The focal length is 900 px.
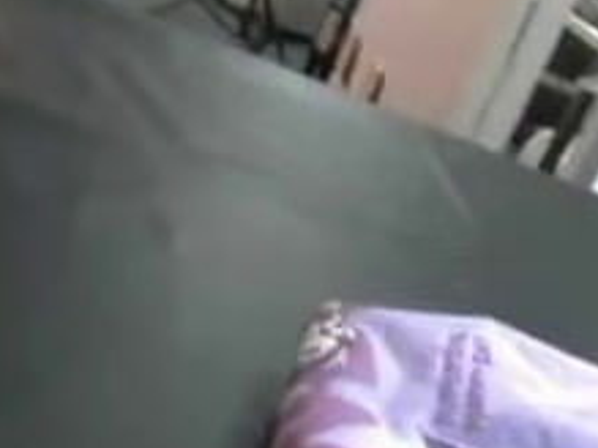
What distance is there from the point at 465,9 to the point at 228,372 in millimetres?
1189

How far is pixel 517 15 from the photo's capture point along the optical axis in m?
1.276

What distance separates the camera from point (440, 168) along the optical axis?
541 mm

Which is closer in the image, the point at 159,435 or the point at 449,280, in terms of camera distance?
the point at 159,435

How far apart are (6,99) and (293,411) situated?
217 millimetres

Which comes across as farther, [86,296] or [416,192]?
[416,192]

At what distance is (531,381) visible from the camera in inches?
10.02

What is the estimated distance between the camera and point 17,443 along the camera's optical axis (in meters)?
0.232

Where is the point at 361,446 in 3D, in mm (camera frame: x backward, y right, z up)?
(-237, 17, -60)

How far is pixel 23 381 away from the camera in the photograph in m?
0.253

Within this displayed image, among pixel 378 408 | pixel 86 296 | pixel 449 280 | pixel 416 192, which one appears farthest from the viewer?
pixel 416 192

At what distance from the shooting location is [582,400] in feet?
0.802

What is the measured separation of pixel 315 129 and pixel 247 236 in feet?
0.495

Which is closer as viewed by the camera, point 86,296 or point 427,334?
point 427,334

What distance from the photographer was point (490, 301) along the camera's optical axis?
41.1 centimetres

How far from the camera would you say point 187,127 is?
1.460ft

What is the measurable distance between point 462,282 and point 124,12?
10.52 inches

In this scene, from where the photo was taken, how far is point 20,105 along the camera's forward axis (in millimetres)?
396

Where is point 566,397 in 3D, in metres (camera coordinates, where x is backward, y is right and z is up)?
(-0.250, 0.077, -0.050)

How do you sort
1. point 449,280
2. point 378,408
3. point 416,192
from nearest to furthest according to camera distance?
point 378,408 < point 449,280 < point 416,192

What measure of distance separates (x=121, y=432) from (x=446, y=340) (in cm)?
9.7

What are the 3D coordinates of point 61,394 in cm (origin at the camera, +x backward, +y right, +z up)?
(-25.4, -6.6, -4.8)

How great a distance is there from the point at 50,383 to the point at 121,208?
11.0cm
